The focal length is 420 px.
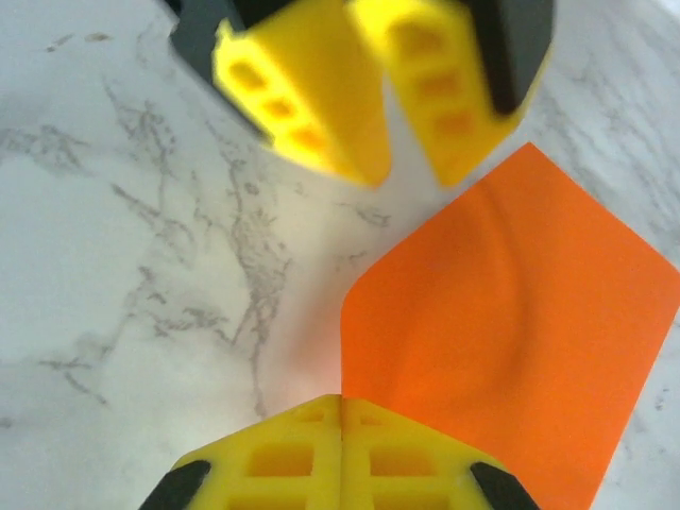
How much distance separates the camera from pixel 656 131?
27.1 centimetres

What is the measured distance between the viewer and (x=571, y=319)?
0.16 metres

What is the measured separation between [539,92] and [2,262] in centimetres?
26.1

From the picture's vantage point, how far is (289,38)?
0.10 metres

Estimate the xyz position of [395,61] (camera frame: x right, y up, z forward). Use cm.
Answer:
(1.1, 3.8, 8.1)

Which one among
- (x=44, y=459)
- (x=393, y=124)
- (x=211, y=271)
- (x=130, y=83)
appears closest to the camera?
(x=44, y=459)

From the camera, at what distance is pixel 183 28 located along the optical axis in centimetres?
9.6

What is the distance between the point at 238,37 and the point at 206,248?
6.0cm

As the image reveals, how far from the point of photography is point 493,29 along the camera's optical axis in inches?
2.70

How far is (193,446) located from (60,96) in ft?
0.38

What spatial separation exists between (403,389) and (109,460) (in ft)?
0.25

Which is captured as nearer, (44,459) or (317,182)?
(44,459)

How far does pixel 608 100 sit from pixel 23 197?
1.032 ft

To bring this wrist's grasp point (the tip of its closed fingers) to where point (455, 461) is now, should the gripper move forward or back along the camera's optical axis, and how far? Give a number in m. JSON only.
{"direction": "back", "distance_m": 0.029}

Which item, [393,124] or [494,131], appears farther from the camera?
[393,124]

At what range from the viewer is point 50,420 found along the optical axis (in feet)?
0.30

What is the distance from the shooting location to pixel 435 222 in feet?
0.53

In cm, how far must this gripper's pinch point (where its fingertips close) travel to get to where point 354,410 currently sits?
1.2

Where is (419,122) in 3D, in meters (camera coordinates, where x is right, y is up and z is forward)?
(0.018, 0.031, 0.094)

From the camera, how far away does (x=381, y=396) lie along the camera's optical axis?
0.393 feet

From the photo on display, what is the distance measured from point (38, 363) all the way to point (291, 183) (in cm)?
8.9

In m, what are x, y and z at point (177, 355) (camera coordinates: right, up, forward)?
(-0.042, -0.025, 0.108)

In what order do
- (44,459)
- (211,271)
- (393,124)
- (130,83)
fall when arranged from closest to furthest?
1. (44,459)
2. (211,271)
3. (130,83)
4. (393,124)

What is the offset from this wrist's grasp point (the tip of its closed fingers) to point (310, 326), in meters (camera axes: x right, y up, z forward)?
(-0.009, 0.016, 0.032)

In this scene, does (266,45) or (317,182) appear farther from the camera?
(317,182)

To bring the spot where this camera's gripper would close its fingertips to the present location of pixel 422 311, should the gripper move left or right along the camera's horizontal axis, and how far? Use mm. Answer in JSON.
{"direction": "right", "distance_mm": 27}

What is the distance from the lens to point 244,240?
0.13 meters
